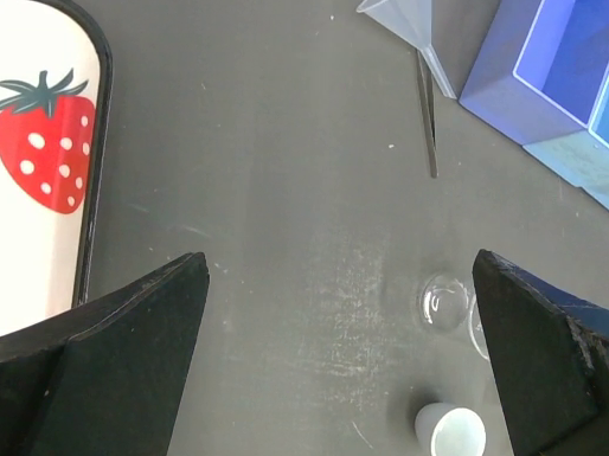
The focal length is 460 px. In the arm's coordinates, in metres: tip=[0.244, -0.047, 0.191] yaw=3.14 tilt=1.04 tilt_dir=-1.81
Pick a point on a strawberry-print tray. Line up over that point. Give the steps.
Strawberry-print tray: pixel (10, 156)
Where the gripper would land: (246, 264)
Gap right in the picture ≈ -0.140 m
Gap up in the picture ≈ 0.063 m
Picture right, in the arm's axes = (cos(yaw), sin(yaw)) = (cos(3.14), sin(3.14)) = (-1.000, 0.002)
Picture up, in the arm's axes = (-sin(yaw), cos(yaw)) = (-0.002, -1.000)
Move = gap right · picture right + gap up · picture up = -0.140 · (-1.000, 0.002) + 0.063 · (-0.002, -1.000) = (0.140, -0.063) m
Target = tip + move = (0.244, -0.047) + (0.140, -0.063) = (0.384, -0.110) m
Length of the move = √(0.140² + (-0.063)²) = 0.154 m
Already lined up (within 0.02 m)? 0.154 ≥ 0.02, so no
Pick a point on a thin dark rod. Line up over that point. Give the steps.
Thin dark rod: pixel (430, 121)
Where the gripper would land: (246, 264)
Gap right in the picture ≈ 0.145 m
Gap up in the picture ≈ 0.113 m
Picture right, in the arm's axes = (cos(yaw), sin(yaw)) = (cos(3.14), sin(3.14)) = (-1.000, 0.002)
Picture up, in the arm's axes = (-sin(yaw), cos(yaw)) = (-0.002, -1.000)
Move = gap right · picture right + gap up · picture up = 0.145 · (-1.000, 0.002) + 0.113 · (-0.002, -1.000) = (-0.145, -0.113) m
Target = tip + move = (0.244, -0.047) + (-0.145, -0.113) = (0.099, -0.160) m
Length of the move = √((-0.145)² + (-0.113)²) = 0.184 m
Already lined up (within 0.02 m)? 0.184 ≥ 0.02, so no
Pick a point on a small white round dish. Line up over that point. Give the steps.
Small white round dish: pixel (454, 438)
Where the gripper would land: (246, 264)
Gap right in the picture ≈ 0.145 m
Gap up in the picture ≈ -0.124 m
Picture right, in the arm's axes = (cos(yaw), sin(yaw)) = (cos(3.14), sin(3.14)) = (-1.000, 0.002)
Picture up, in the arm's axes = (-sin(yaw), cos(yaw)) = (-0.002, -1.000)
Move = gap right · picture right + gap up · picture up = 0.145 · (-1.000, 0.002) + (-0.124) · (-0.002, -1.000) = (-0.145, 0.124) m
Target = tip + move = (0.244, -0.047) + (-0.145, 0.124) = (0.099, 0.077) m
Length of the move = √((-0.145)² + 0.124²) = 0.191 m
Already lined up (within 0.02 m)? 0.191 ≥ 0.02, so no
